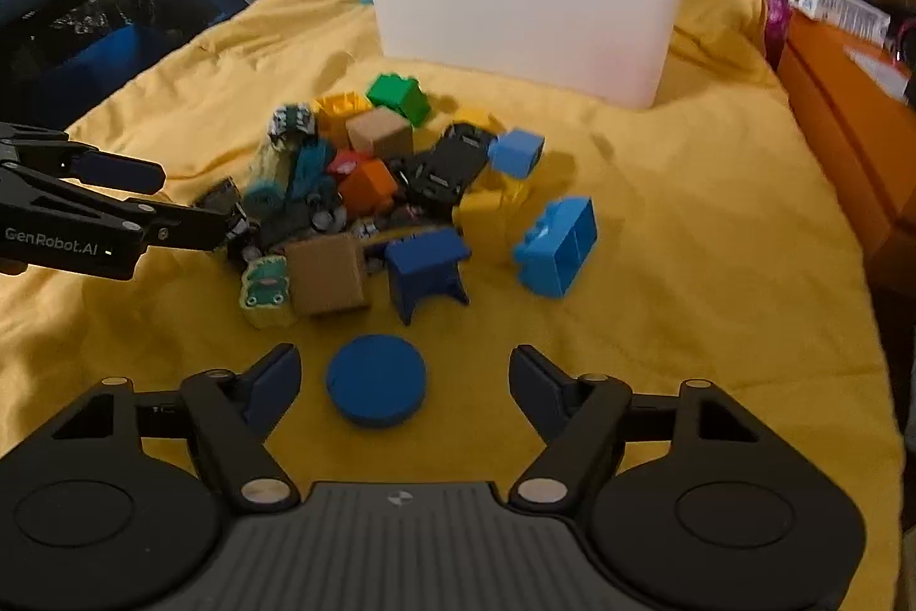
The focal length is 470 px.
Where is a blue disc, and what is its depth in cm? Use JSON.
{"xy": [375, 381], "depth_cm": 17.3}
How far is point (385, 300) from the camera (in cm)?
20.8
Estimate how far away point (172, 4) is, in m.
0.855
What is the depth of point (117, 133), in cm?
33.8
